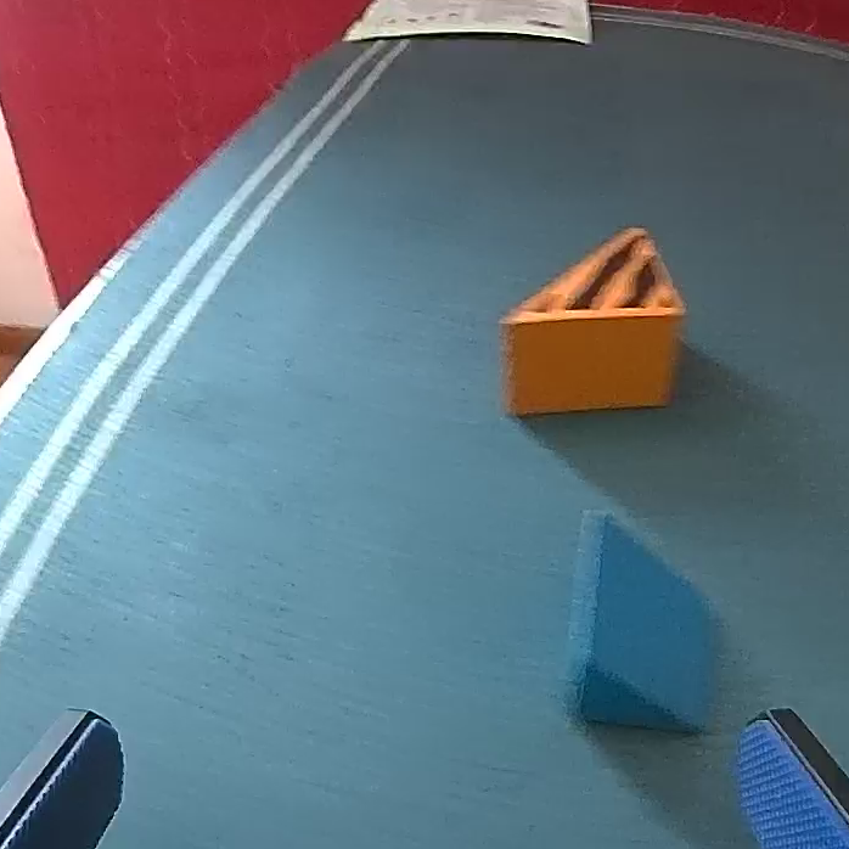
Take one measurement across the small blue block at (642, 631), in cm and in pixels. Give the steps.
Actual size ≈ 3.1 cm
Edge pixels: (635, 725), (650, 550)
Size in the image = sqrt((650 - 635)^2 + (725 - 550)^2) = 176 px
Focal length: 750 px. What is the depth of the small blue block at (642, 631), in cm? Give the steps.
Depth = focal length * actual size / size in the image = 750 * 3.1 / 176 = 13.2 cm
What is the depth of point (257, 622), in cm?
14.9
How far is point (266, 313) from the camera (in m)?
0.215
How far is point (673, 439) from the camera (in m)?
0.173
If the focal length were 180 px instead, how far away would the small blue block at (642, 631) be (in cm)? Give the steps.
Depth = focal length * actual size / size in the image = 180 * 3.1 / 176 = 3.2 cm
